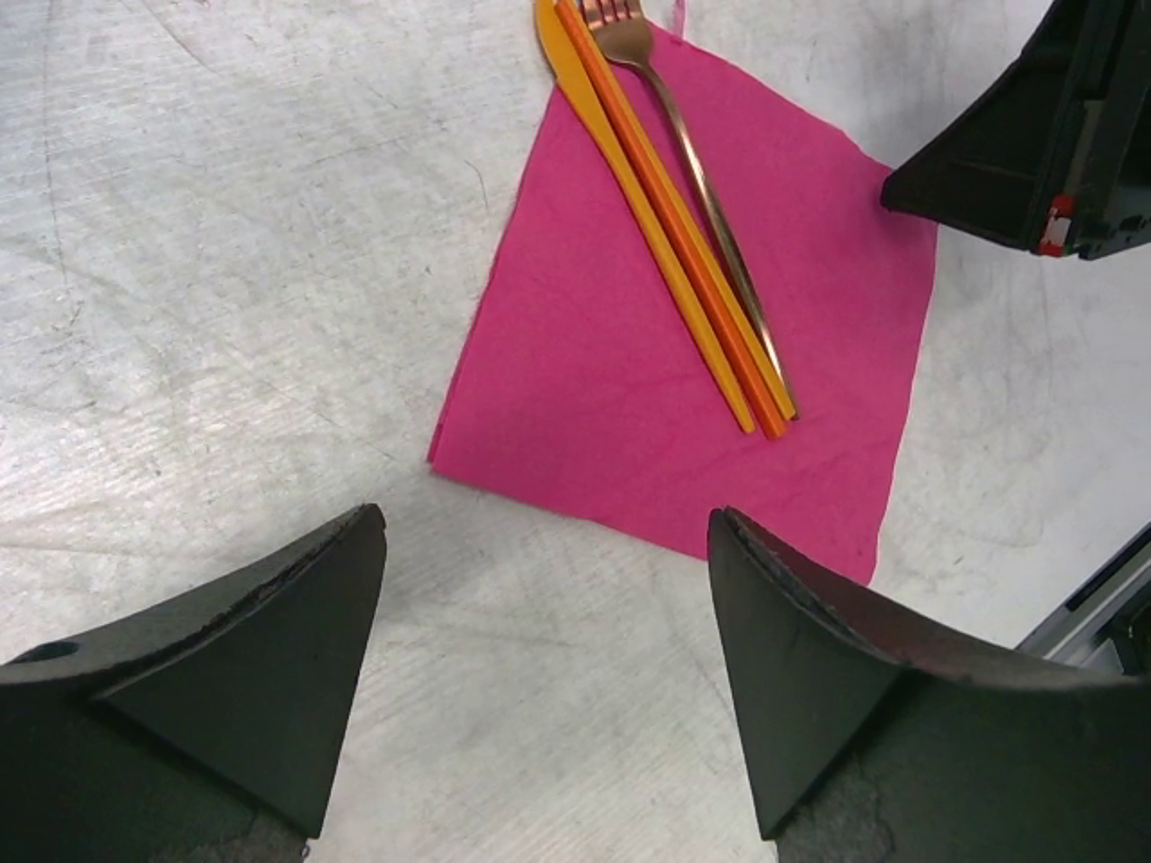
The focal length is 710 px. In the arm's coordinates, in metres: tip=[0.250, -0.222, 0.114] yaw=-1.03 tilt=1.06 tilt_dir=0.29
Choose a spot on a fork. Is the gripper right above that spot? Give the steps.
Fork: pixel (624, 49)
Spot straight below the gripper: (444, 521)
Offset right in the picture ≈ 0.063 m
Offset up in the picture ≈ 0.185 m
Picture right, in the arm's axes = (cos(yaw), sin(yaw)) = (cos(-1.03), sin(-1.03)) = (0.515, -0.857)
Picture up, in the arm's axes = (-sin(yaw), cos(yaw)) = (0.857, 0.515)
Move = offset right × picture right + offset up × picture up = 0.063 × (0.515, -0.857) + 0.185 × (0.857, 0.515) = (0.191, 0.041) m
Target = tip + move = (0.250, -0.222) + (0.191, 0.041) = (0.441, -0.181) m
Length of the move = √(0.191² + 0.041²) = 0.195 m
Lined up (within 0.02 m)? 0.195 ≥ 0.02, so no
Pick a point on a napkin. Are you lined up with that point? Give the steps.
Napkin: pixel (585, 412)
Spot straight below the gripper: (444, 521)
Offset right in the picture ≈ 0.051 m
Offset up in the picture ≈ 0.040 m
Picture right, in the arm's axes = (cos(yaw), sin(yaw)) = (cos(-1.03), sin(-1.03)) = (0.515, -0.857)
Picture up, in the arm's axes = (-sin(yaw), cos(yaw)) = (0.857, 0.515)
Move = offset right × picture right + offset up × picture up = 0.051 × (0.515, -0.857) + 0.040 × (0.857, 0.515) = (0.061, -0.023) m
Target = tip + move = (0.250, -0.222) + (0.061, -0.023) = (0.311, -0.245) m
Length of the move = √(0.061² + (-0.023)²) = 0.065 m
Lined up (within 0.02 m)? 0.065 ≥ 0.02, so no
